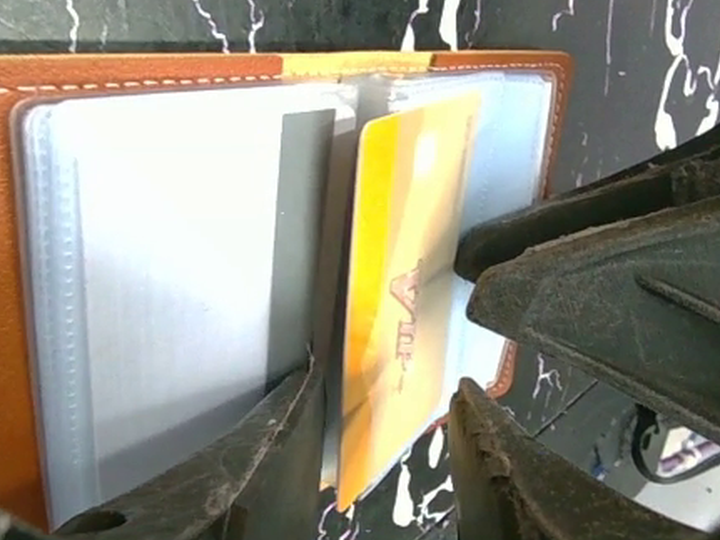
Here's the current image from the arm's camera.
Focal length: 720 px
Of the point at (87, 121) and the point at (388, 408), which one is farther from the camera? Reply in plain English.
The point at (388, 408) is deeper.

Tell me if the point at (141, 54) is nearer to the camera than 6 in. Write 1 for yes and 0 for no.
1

What's the camera depth reading for the point at (488, 412)? Reply in plain English.
It's roughly 4.5 in from the lens.

Which one is less deep in the scene, the point at (174, 52) or the point at (625, 323)? Reply in plain English.
The point at (174, 52), it seems.

What's the spatial distance between the point at (141, 54) and the point at (488, 412)? Reply in plain English.
Estimated: 3.0 in.

Distance from camera to the point at (0, 5): does it exceed 8 in? Write 1 for yes and 0 for no.
0

Distance from the point at (388, 408) to the point at (625, 323)? Reply in plain English.
roughly 2.3 in

